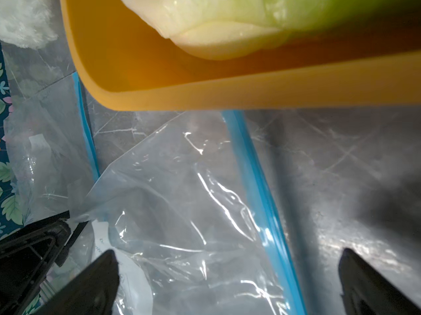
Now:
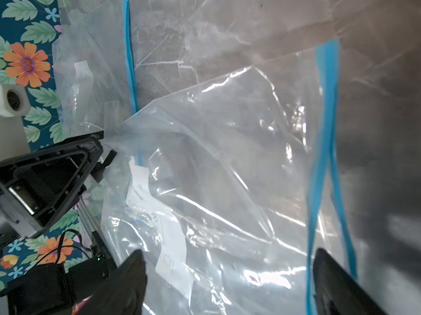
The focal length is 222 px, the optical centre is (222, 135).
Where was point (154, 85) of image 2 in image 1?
[113, 149]
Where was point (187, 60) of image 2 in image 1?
[139, 128]
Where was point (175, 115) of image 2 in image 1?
[134, 174]
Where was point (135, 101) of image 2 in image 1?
[96, 165]
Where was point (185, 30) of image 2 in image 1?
hidden
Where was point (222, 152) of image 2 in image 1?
[177, 201]
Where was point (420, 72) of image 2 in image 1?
[284, 131]
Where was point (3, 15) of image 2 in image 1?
out of view
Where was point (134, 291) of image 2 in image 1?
on the gripper
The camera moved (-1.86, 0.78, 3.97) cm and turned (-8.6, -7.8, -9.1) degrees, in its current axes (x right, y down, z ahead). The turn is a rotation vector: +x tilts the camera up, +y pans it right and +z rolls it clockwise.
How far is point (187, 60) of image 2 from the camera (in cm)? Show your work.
Same point in image 1: (139, 128)
Lens distortion: small, but non-square pixels can throw off triangulation
Depth by eye ≈ 18.3 cm
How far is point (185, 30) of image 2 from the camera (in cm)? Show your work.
Same point in image 1: hidden, so can't triangulate
Depth by eye ≈ 18.1 cm
